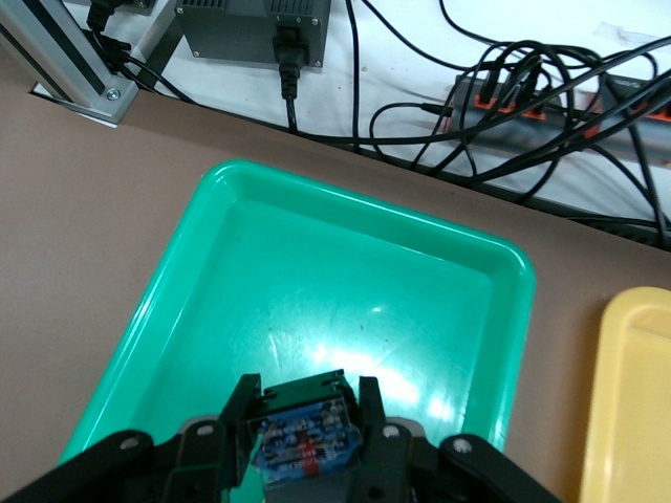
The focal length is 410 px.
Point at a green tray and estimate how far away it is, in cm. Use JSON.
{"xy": [289, 277], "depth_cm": 30.3}
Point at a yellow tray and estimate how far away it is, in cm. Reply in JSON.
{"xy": [627, 456], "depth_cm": 26.4}
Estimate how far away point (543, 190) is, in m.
0.336
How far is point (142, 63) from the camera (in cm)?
36.5
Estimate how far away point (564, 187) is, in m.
0.336
